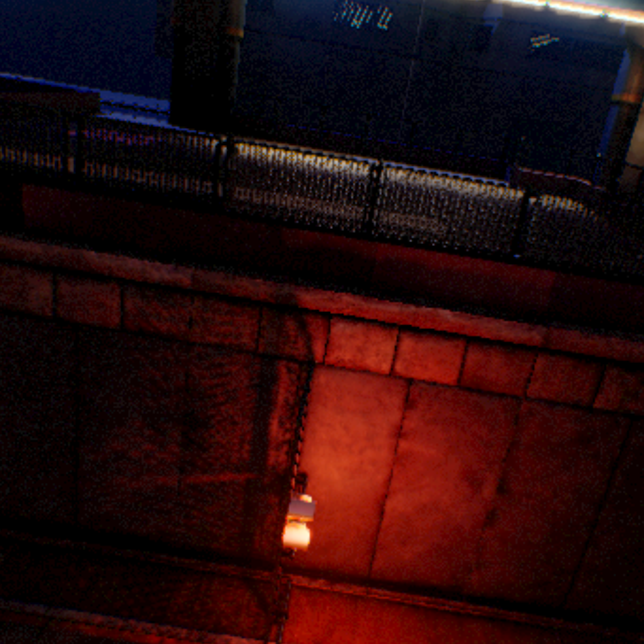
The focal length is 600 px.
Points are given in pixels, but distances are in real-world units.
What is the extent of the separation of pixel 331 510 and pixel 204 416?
3.11 m

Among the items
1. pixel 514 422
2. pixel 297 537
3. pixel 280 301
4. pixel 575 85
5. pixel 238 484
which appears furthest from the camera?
pixel 575 85

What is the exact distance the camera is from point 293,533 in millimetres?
9587

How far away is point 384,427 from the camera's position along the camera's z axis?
1118cm

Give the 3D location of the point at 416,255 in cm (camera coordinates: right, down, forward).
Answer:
(161, -112, 1012)

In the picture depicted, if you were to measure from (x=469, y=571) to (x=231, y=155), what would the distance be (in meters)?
9.23

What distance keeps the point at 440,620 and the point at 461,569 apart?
1.05 m

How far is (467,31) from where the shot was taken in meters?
39.8

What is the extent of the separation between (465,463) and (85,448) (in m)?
7.28

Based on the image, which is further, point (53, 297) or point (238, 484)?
point (238, 484)

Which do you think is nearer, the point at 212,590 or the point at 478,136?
the point at 212,590

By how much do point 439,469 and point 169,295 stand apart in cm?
590

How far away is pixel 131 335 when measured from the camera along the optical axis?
35.9 feet

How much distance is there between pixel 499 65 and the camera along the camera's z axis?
38.3 metres

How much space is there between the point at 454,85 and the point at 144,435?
36792mm

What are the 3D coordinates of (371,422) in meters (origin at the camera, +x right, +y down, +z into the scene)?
(0.93, 1.84, 11.16)

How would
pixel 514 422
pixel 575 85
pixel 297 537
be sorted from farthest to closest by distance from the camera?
pixel 575 85
pixel 514 422
pixel 297 537

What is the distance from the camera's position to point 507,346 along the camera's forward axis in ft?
33.9

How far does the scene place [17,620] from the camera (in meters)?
10.9

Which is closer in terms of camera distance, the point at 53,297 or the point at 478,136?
the point at 53,297

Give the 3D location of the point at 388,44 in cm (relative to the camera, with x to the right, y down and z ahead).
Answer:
(432, -1791, 3844)

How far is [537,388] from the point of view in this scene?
10.6m

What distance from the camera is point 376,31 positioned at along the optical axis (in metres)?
39.0
